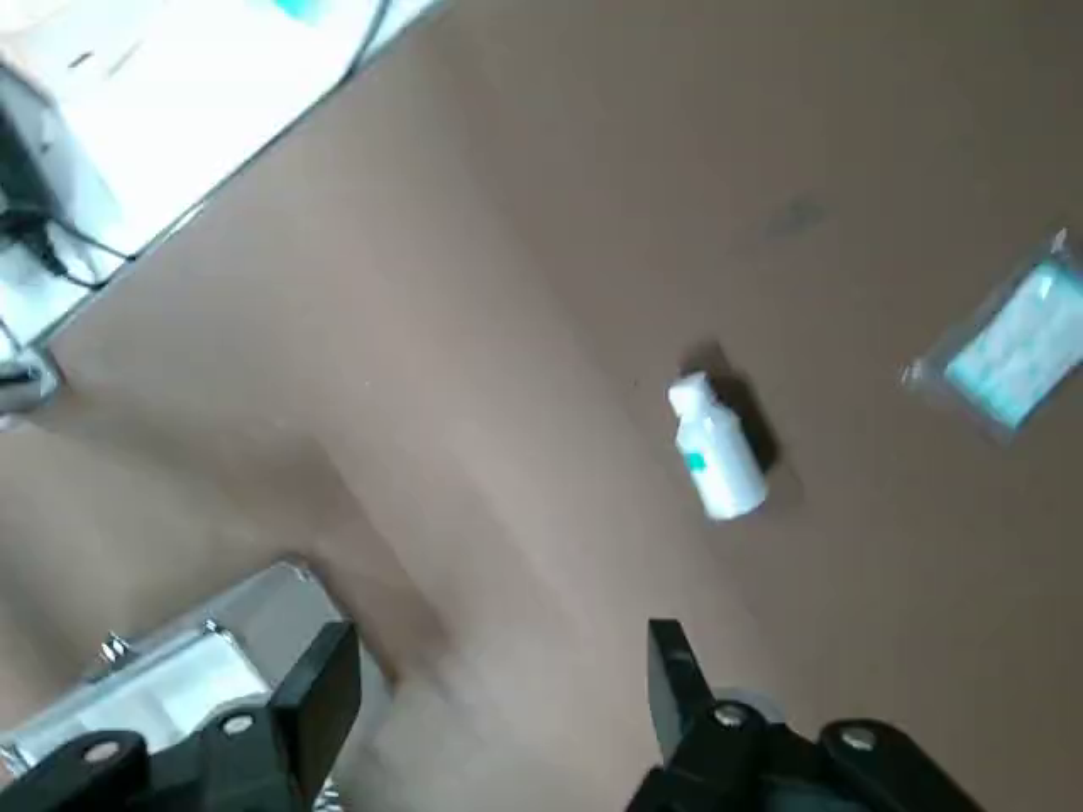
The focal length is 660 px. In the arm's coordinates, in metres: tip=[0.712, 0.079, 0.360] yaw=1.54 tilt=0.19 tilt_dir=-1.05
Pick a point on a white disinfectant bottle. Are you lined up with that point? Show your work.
White disinfectant bottle: at (720, 460)
Going straight down, the gripper lands at: (610, 380)
Error right in the picture ~ 0.079 m
Error up in the picture ~ -0.049 m
Picture right, in the arm's axes = (cos(yaw), sin(yaw)) = (cos(1.54), sin(1.54)) = (0.031, 1.000)
Picture up, in the arm's axes = (-sin(yaw), cos(yaw)) = (-1.000, 0.031)
Move = error right * picture right + error up * picture up = 0.079 * (0.031, 1.000) + (-0.049) * (-1.000, 0.031) = (0.051, 0.077) m
New position = tip + move = (0.712, 0.079) + (0.051, 0.077) = (0.763, 0.156) m
Distance to move = sqrt(0.051**2 + 0.077**2) = 0.092 m
Lined up (within 0.02 m)? 0.092 >= 0.02, so no
